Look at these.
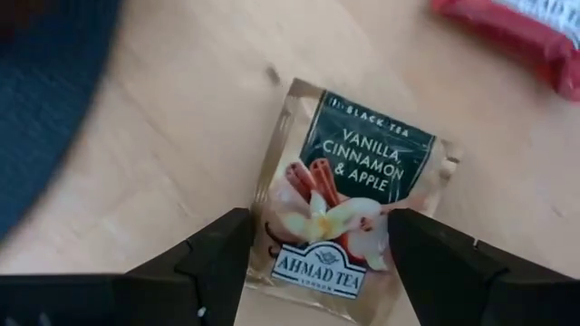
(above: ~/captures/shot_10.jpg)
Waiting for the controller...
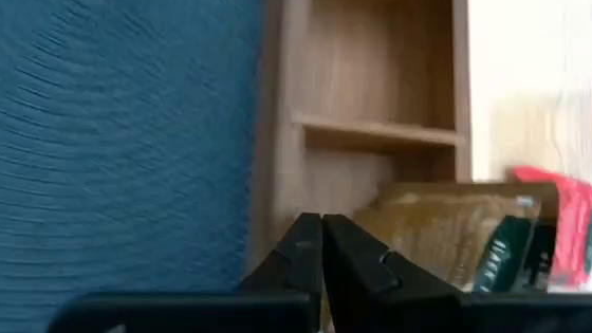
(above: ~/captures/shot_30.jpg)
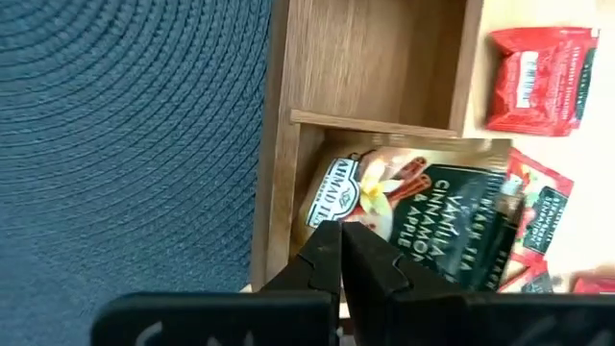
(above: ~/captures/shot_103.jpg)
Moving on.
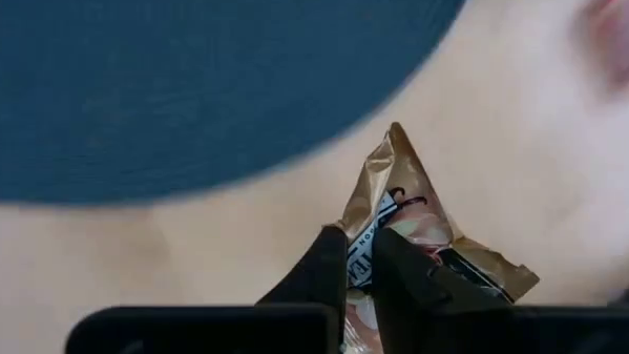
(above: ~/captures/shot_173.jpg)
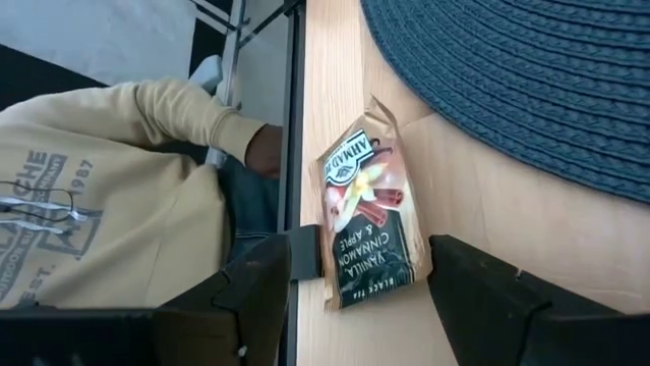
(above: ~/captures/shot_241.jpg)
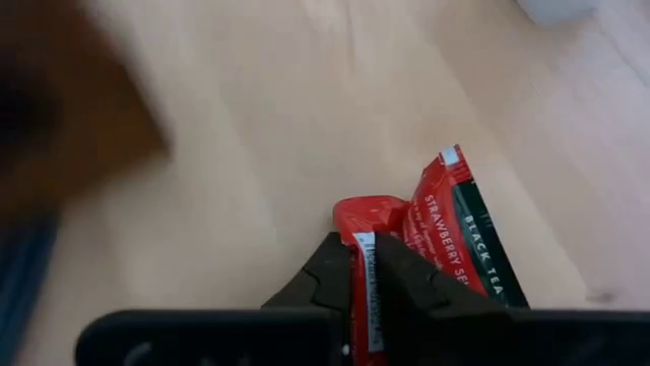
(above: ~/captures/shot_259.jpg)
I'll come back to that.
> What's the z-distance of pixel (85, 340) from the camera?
approximately 0.034 meters
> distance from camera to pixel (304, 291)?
approximately 0.064 meters
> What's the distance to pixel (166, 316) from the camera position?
approximately 0.034 meters
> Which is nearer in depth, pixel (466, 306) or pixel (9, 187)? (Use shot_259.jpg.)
pixel (466, 306)
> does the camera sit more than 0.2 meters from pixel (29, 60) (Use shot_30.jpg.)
no
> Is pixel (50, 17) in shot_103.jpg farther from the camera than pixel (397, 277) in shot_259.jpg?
yes
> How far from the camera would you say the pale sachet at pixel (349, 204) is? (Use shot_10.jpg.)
approximately 0.100 meters
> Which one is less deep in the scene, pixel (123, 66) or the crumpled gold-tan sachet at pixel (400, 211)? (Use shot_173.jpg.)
the crumpled gold-tan sachet at pixel (400, 211)
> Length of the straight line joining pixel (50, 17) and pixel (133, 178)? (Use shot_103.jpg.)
approximately 0.074 meters
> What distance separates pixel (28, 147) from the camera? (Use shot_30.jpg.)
approximately 0.130 meters
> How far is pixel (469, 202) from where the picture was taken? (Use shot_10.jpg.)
approximately 0.103 meters
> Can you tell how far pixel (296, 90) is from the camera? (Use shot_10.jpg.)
approximately 0.097 meters
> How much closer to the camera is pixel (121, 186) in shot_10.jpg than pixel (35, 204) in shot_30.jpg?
0.021 meters
